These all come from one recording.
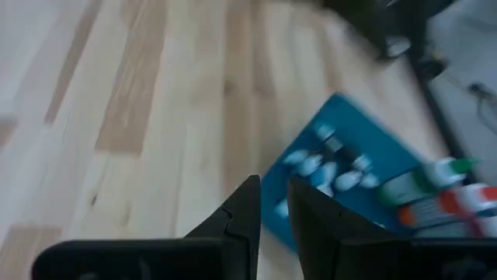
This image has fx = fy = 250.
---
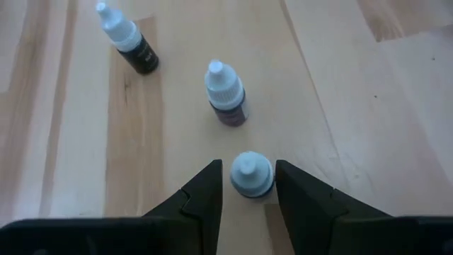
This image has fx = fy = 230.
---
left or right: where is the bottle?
left

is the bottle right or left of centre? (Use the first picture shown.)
right

